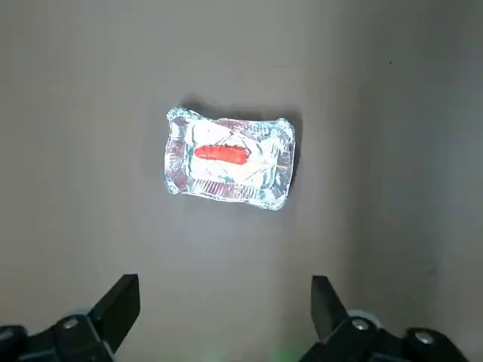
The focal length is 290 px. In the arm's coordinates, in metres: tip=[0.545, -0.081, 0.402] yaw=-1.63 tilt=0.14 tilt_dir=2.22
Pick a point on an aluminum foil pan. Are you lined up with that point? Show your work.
Aluminum foil pan: pixel (177, 125)
Spot straight below the gripper: (263, 167)
Offset right in the image ≈ -0.153 m
Offset up in the image ≈ 0.077 m
Image right, in the arm's axes = (cos(yaw), sin(yaw)) = (cos(-1.63), sin(-1.63)) = (-0.059, -0.998)
Image up, in the arm's axes = (-sin(yaw), cos(yaw)) = (0.998, -0.059)
Move = offset right * image right + offset up * image up = -0.153 * (-0.059, -0.998) + 0.077 * (0.998, -0.059) = (0.086, 0.148) m
Target = tip + move = (0.545, -0.081) + (0.086, 0.148) = (0.631, 0.067) m
Length of the move = sqrt(0.086^2 + 0.148^2) = 0.171 m
Lined up (within 0.02 m)? 0.171 >= 0.02, so no
